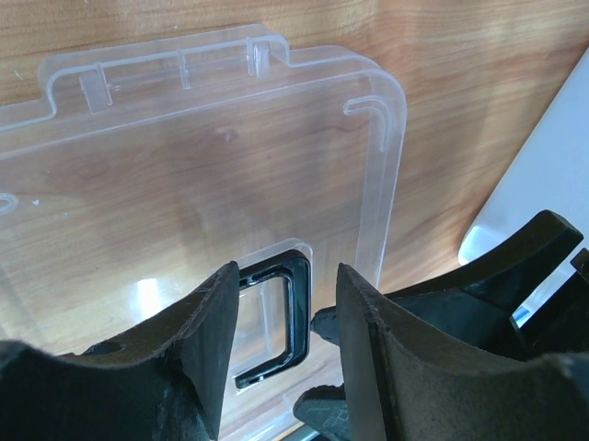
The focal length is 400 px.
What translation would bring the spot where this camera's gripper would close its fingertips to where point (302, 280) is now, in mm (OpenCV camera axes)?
(7, 7, 22)

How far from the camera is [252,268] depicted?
16.1cm

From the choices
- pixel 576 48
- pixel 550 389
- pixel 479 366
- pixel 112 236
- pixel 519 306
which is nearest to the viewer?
pixel 550 389

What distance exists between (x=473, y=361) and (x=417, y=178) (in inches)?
6.76

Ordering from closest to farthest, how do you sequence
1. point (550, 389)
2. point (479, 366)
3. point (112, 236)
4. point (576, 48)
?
point (550, 389)
point (479, 366)
point (112, 236)
point (576, 48)

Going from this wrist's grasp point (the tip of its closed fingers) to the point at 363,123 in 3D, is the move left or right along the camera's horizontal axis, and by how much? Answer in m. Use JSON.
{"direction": "right", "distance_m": 0.035}

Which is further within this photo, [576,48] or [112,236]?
[576,48]

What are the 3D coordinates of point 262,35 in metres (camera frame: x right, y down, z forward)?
(-0.010, -0.061, 0.130)

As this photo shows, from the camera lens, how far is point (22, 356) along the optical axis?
0.108 ft

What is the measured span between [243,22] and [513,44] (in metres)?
0.157

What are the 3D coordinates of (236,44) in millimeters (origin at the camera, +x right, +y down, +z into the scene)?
(-19, -56, 127)

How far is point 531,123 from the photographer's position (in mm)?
264

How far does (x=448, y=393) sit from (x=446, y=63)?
177 millimetres

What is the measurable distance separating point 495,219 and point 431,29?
0.163 meters

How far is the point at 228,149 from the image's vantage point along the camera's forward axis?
0.146 metres

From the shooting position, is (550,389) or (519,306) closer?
(550,389)

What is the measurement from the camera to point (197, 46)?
0.395 ft

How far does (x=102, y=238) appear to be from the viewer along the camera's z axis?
136 mm

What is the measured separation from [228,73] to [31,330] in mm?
114

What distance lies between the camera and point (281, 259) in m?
0.164

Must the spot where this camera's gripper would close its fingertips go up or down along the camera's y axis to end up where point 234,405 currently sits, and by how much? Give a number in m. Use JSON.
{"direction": "down", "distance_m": 0.095}

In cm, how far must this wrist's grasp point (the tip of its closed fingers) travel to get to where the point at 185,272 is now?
4.4

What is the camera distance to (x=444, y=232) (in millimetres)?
278

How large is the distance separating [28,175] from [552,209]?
0.289 metres

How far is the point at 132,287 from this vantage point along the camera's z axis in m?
0.154

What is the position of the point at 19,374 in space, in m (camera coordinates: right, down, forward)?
(-0.023, 0.013, 0.032)

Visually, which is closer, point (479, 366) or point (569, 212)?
point (479, 366)
